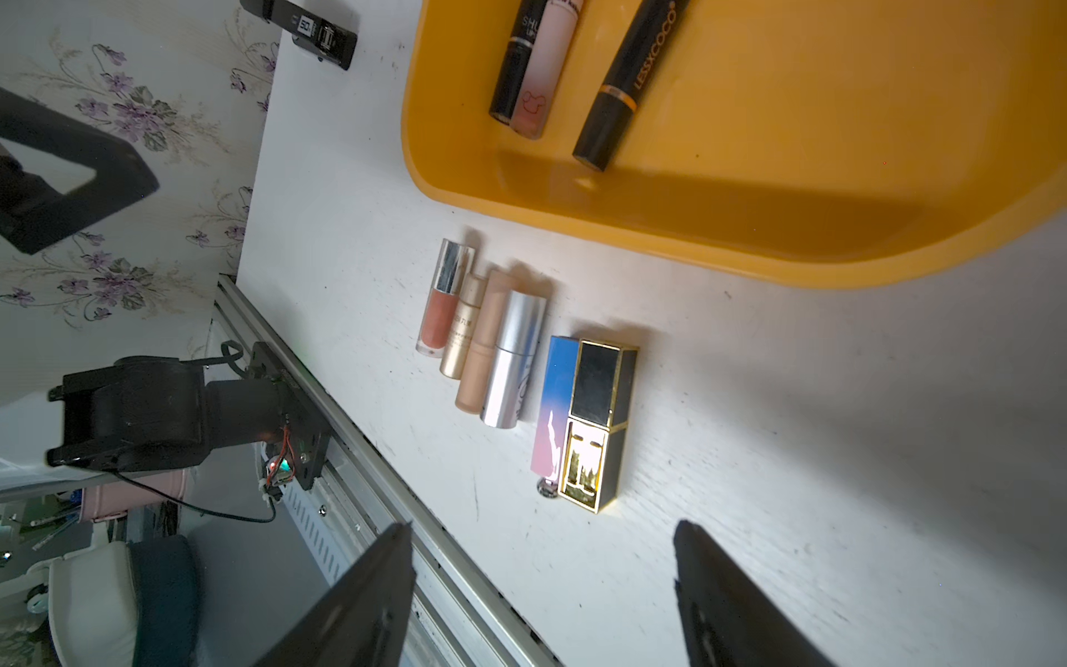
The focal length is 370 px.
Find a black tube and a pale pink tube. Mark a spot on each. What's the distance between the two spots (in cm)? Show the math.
Black tube: pixel (609, 105), depth: about 17.9 cm
Pale pink tube: pixel (535, 86), depth: about 21.1 cm
Difference across the image: about 4.5 cm
Depth difference = 21.1 - 17.9 = 3.2 cm
Total distance = sqrt(difference across the image^2 + depth difference^2) = sqrt(4.5^2 + 3.2^2) = 5.5 cm
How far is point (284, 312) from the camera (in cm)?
43.6
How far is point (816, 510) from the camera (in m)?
0.144
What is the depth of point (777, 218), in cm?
15.3
